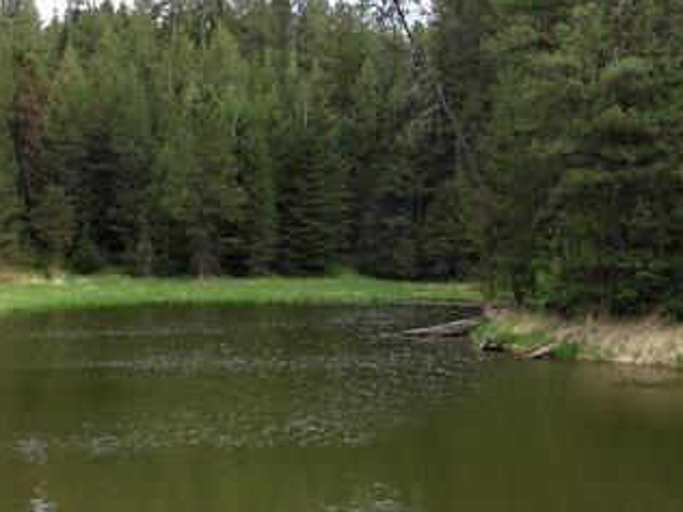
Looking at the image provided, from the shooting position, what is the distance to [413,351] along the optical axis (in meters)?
37.9

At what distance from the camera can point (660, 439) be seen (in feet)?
70.5

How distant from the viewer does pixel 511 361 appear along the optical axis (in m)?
35.4

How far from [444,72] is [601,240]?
3720 cm

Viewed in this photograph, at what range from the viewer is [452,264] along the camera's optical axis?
261 ft

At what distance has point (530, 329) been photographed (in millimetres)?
39551

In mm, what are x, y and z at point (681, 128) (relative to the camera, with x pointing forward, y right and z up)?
(35271, 11708, 4364)

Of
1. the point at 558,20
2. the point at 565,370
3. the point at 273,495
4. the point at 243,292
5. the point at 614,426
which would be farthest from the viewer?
the point at 243,292

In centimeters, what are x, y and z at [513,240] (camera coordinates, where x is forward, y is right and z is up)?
(4312, 727, 62)

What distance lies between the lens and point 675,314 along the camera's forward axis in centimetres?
3628

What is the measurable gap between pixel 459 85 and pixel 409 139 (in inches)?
196

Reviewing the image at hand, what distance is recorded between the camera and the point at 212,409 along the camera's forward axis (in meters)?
25.0

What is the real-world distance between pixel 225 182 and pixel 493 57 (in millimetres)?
23827

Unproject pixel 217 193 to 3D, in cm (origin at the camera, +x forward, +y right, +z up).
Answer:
(7790, -955, 477)

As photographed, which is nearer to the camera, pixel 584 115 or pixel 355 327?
pixel 584 115

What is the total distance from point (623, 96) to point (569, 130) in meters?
2.19

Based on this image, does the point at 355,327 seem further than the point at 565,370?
Yes

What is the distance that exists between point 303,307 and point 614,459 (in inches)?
1716

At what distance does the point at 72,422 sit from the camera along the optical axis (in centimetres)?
2310

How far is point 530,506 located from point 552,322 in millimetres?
23589

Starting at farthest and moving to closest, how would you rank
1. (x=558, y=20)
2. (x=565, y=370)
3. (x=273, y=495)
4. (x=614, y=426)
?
1. (x=558, y=20)
2. (x=565, y=370)
3. (x=614, y=426)
4. (x=273, y=495)

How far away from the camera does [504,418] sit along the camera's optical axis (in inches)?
954

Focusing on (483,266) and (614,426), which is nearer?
(614,426)
